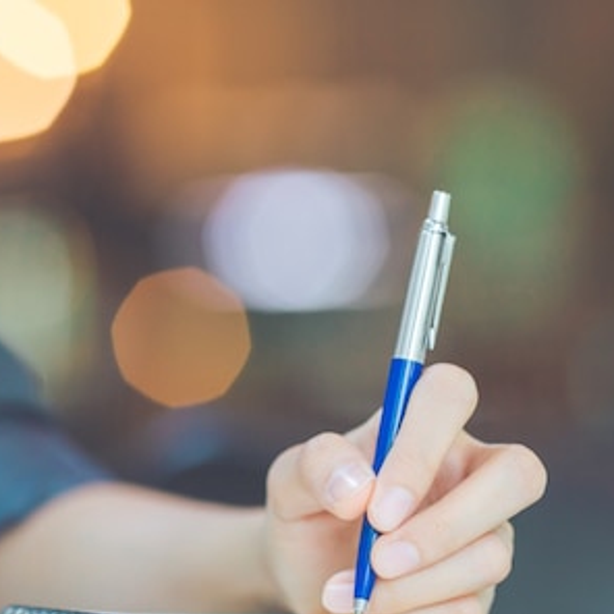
Operator: Decide: the silver pen clip @ <440, 287> or the blue pen barrel @ <382, 449>, larger in actual size.
Robot: the blue pen barrel
Operator: For this image, determine the depth of the pen @ <407, 366>. (in inches) Roughly is fine.
Robot: 37 inches
